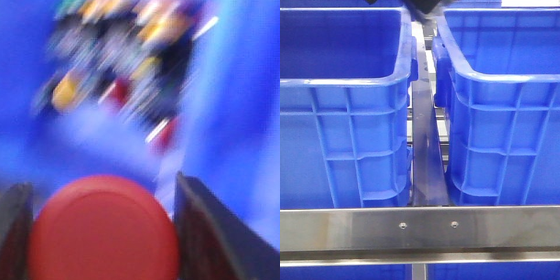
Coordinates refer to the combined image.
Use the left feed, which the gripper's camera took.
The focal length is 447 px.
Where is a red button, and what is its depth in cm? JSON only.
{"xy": [104, 247], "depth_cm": 9.8}
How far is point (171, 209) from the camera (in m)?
0.17
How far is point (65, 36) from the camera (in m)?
0.52
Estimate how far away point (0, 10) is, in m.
0.51
